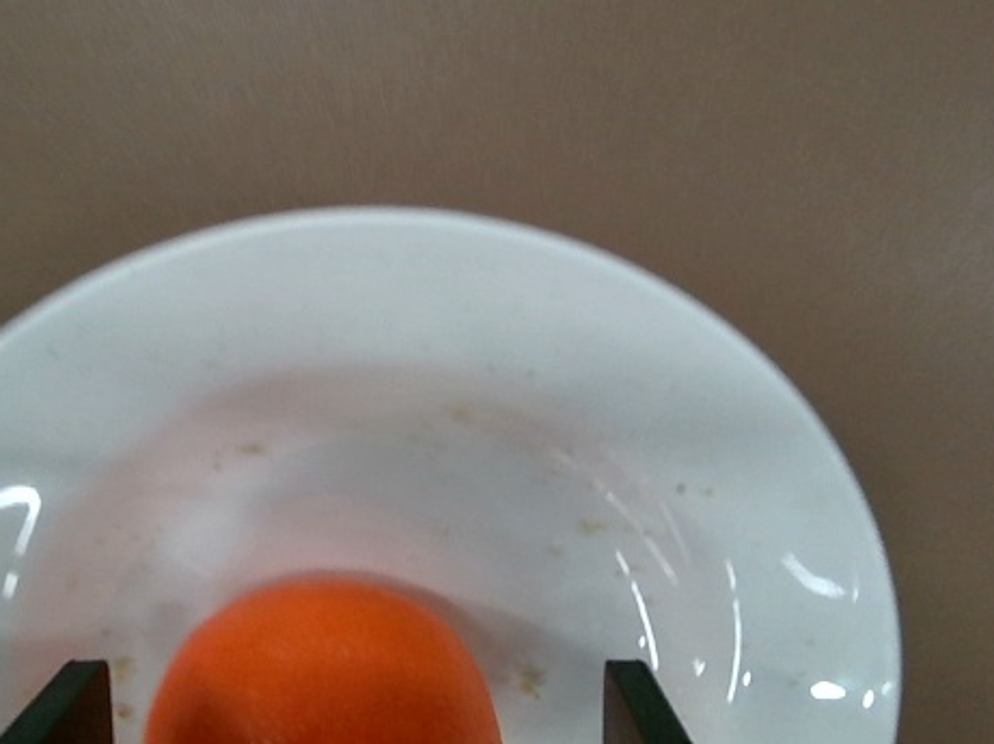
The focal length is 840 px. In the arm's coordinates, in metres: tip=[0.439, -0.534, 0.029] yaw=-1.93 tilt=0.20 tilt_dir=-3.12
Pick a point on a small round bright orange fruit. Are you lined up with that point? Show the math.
Small round bright orange fruit: pixel (324, 721)
Spot straight below the gripper: (359, 678)
Offset right in the image ≈ -0.007 m
Offset up in the image ≈ 0.006 m (measured in the arm's xy plane; from this camera angle, the point appears below the landing spot)
Image right, in the arm's axes = (cos(yaw), sin(yaw)) = (cos(-1.93), sin(-1.93)) = (-0.352, -0.936)
Image up, in the arm's axes = (-sin(yaw), cos(yaw)) = (0.936, -0.352)
Move = offset right × image right + offset up × image up = -0.007 × (-0.352, -0.936) + 0.006 × (0.936, -0.352) = (0.008, 0.004) m
New position = tip + move = (0.439, -0.534) + (0.008, 0.004) = (0.447, -0.530) m
Length of the move = √(0.008² + 0.004²) = 0.009 m
Lined up (within 0.02 m)? 0.009 < 0.02, so yes
